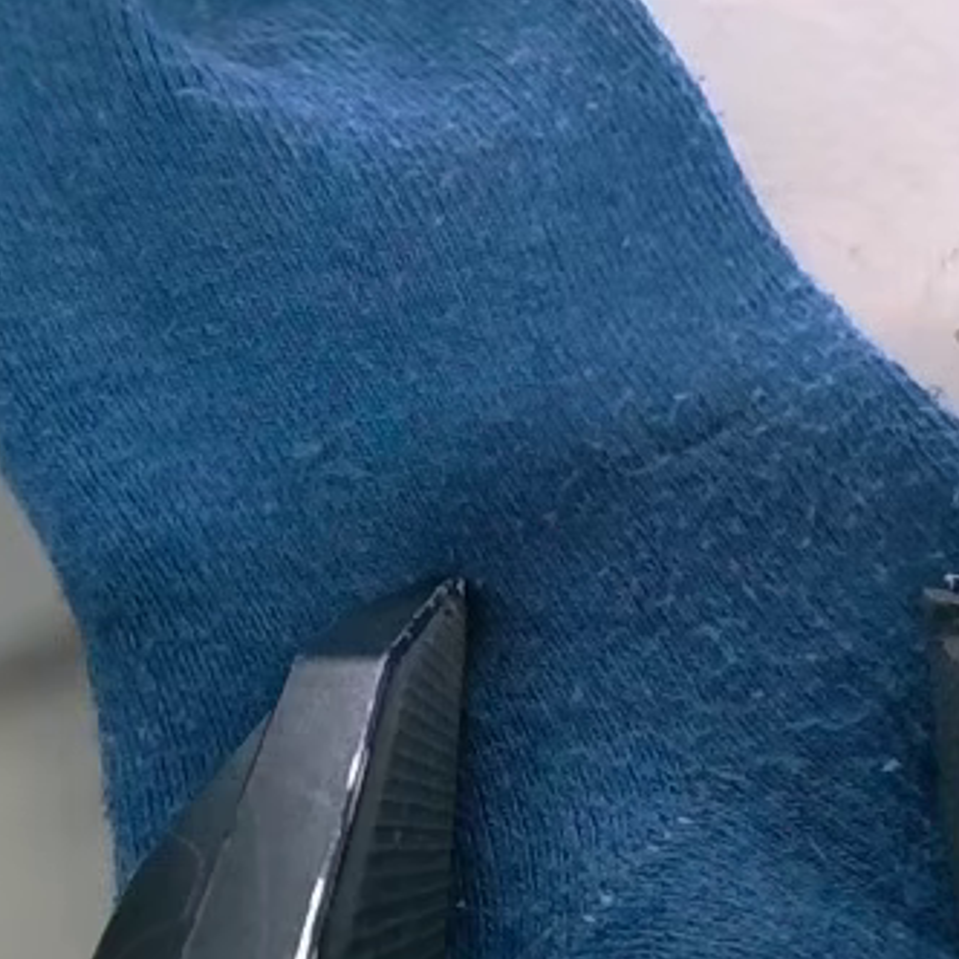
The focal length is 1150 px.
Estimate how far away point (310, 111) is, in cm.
11.4
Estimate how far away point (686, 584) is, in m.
0.10
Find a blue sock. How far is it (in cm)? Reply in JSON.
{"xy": [339, 258], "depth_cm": 10.9}
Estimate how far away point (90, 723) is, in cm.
10.1
